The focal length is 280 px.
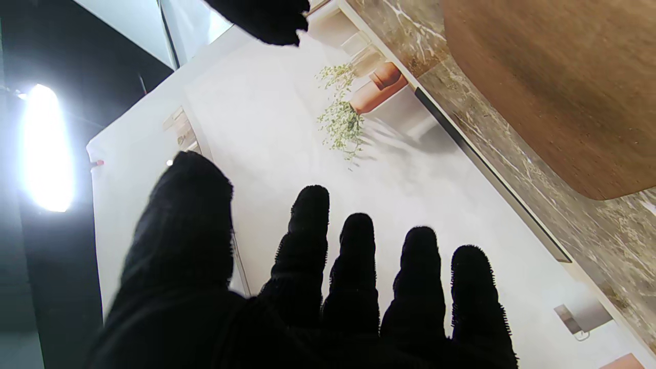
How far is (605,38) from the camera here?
0.523 ft

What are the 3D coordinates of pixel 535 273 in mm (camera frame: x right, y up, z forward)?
(374, -156, 509)

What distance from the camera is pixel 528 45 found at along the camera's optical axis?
8.54 inches

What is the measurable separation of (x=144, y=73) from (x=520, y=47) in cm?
452.9

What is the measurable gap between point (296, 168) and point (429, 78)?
16.42 inches

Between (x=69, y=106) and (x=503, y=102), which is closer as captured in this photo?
(x=503, y=102)

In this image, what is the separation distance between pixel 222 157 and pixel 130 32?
310.4 cm

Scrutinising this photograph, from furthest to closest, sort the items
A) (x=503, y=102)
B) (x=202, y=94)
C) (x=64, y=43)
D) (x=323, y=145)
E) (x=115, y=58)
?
(x=115, y=58)
(x=64, y=43)
(x=202, y=94)
(x=323, y=145)
(x=503, y=102)

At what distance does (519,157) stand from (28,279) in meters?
2.676

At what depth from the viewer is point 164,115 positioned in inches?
43.74

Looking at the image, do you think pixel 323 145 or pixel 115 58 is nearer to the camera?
pixel 323 145

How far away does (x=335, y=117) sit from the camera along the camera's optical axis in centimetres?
78.2

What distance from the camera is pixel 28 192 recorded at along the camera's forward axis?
1888 mm

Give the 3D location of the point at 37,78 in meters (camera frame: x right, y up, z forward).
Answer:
(-2.610, 0.979, 2.430)

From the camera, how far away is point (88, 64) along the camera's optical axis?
2.950m

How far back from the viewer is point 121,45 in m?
3.355

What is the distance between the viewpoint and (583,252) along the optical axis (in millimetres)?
368

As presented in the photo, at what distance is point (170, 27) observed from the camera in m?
2.768

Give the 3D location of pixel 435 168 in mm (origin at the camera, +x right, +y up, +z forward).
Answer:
(234, 45, 632)

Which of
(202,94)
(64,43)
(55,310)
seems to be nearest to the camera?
(202,94)

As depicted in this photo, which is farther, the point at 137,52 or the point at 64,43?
the point at 137,52

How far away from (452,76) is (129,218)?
3.718 ft

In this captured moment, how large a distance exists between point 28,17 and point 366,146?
3681mm
